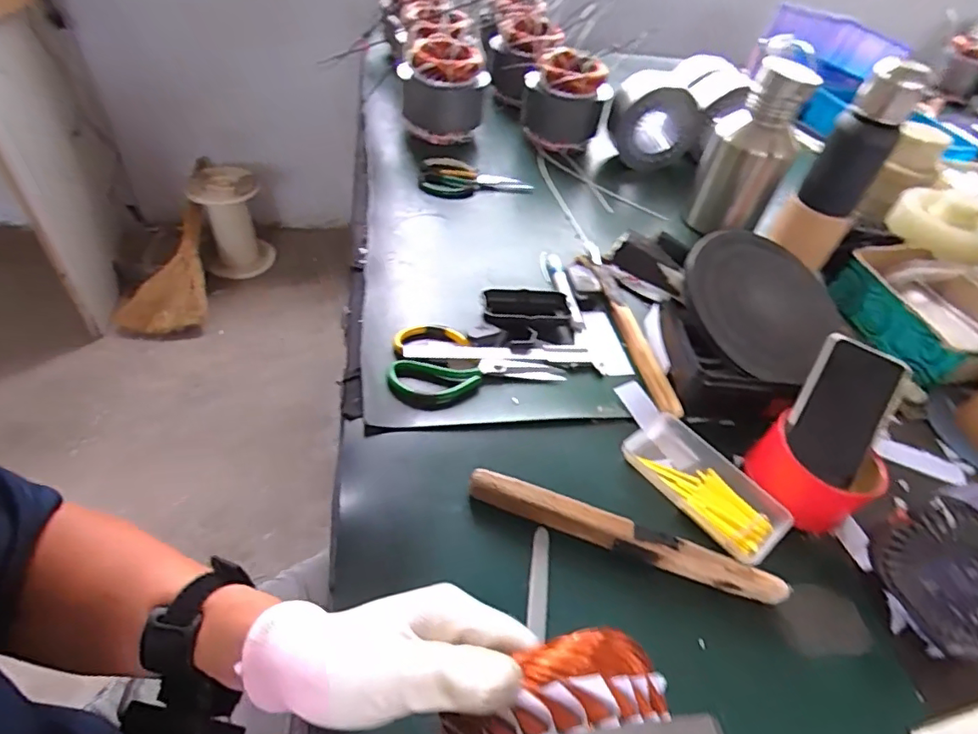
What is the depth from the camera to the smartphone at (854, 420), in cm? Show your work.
Edges: (874, 349), (811, 473)
Actual size parallel to the image plane ≈ 13.7 cm
Apparent size = √((874 - 811)² + (473 - 349)²) = 139 px
Focal length ≈ 550 px
Depth = focal length × actual size / apparent size = 550 × 13.7 / 139 = 54.2 cm
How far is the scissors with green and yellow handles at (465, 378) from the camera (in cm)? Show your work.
Edges: (386, 374), (564, 374)
Actual size parallel to the image plane ≈ 19.7 cm
Apparent size = 564 - 386 = 178 px
Depth = focal length × actual size / apparent size = 550 × 19.7 / 178 = 60.9 cm
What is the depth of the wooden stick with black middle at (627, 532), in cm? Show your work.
Edges: (469, 479), (789, 596)
Actual size parallel to the image plane ≈ 29.9 cm
Apparent size = √((789 - 469)² + (596 - 479)²) = 341 px
Depth = focal length × actual size / apparent size = 550 × 29.9 / 341 = 48.2 cm
